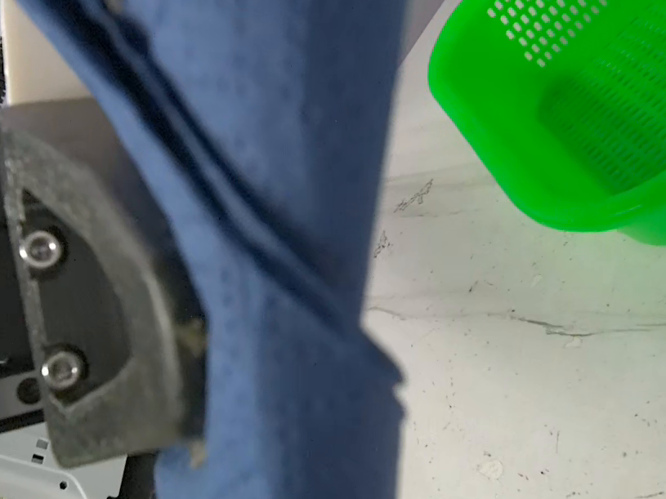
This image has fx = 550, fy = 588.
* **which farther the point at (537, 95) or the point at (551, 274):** point at (537, 95)
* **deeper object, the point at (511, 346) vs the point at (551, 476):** point at (511, 346)
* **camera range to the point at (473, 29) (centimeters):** 47
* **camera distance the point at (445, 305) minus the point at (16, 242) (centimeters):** 37
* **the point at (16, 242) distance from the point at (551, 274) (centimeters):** 38
